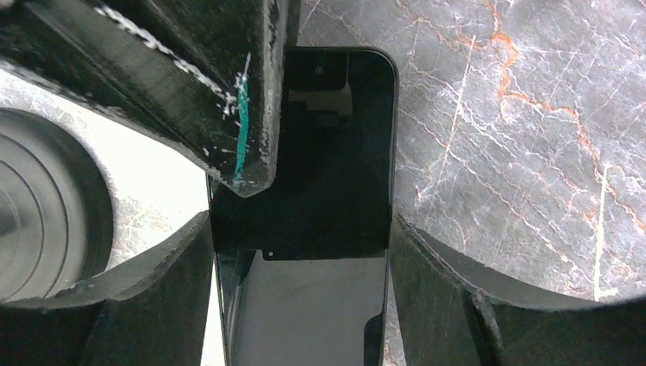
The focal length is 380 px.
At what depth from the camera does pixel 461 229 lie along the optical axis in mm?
186

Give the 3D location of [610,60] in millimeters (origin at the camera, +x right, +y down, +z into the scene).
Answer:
(137, -58, 182)

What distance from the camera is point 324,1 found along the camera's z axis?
0.576 feet

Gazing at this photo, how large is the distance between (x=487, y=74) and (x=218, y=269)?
0.496 ft

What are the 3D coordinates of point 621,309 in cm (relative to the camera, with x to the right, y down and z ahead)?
(3.3, 1.4, 4.3)

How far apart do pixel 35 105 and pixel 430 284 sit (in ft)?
0.644

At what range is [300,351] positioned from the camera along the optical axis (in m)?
0.160

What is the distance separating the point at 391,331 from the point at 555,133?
12.5 cm

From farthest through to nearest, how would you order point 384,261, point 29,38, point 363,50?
1. point 384,261
2. point 363,50
3. point 29,38

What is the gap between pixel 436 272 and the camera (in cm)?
9.1

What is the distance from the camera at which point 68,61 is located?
0.235 ft

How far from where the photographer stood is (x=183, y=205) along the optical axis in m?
0.181

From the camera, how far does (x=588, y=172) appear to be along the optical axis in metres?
0.185

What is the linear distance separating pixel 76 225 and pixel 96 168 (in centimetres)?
2.9

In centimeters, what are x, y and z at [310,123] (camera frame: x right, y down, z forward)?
(-0.5, -2.1, 13.4)

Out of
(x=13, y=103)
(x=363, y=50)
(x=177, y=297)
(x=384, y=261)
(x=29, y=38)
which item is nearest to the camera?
(x=29, y=38)

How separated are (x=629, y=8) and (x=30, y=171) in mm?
286

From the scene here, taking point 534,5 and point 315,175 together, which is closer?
point 315,175

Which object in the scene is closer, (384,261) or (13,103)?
(384,261)

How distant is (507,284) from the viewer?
3.24 inches

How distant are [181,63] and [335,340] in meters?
0.128

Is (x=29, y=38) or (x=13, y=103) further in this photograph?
(x=13, y=103)

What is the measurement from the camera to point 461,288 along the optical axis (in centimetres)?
7.9
